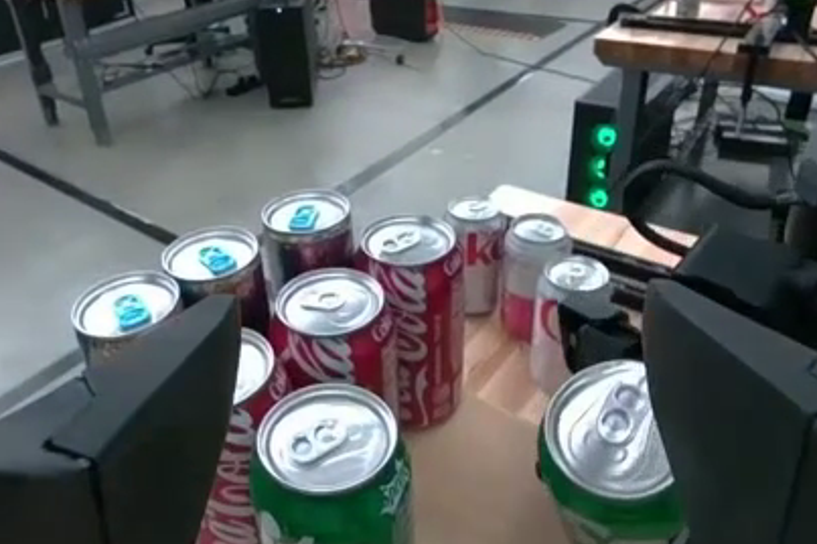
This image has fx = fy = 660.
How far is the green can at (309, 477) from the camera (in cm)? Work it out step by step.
Actual size ≈ 6.0 cm
Endpoints: (252, 477), (410, 477)
Size in pixels = 410 - 252 = 158 px
Depth = focal length · actual size / size in pixels = 660 · 6.0 / 158 = 25.1 cm
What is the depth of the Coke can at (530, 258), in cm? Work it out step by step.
Actual size ≈ 12.4 cm
Endpoints: (501, 323), (550, 216)
Size in pixels = √((550 - 501)² + (323 - 216)²) = 118 px
Depth = focal length · actual size / size in pixels = 660 · 12.4 / 118 = 69.4 cm
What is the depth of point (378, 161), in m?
3.05
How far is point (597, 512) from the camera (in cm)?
24.2
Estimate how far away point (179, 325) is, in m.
0.09
